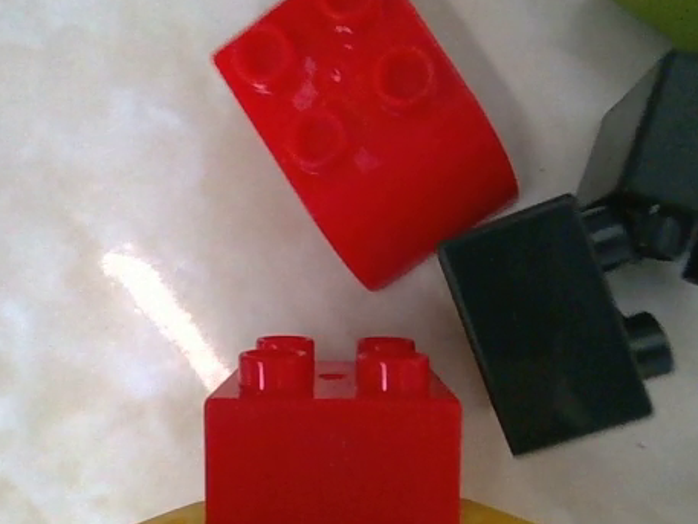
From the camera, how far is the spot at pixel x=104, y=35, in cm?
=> Close to 12.5cm.
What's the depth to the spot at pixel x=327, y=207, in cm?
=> Its depth is about 9.6cm.
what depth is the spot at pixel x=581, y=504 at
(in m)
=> 0.109m.
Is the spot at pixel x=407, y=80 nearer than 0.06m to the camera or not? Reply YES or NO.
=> NO
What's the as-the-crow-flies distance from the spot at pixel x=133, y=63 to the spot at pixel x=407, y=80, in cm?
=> 6.2cm
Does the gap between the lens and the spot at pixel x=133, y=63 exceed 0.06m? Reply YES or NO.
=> YES
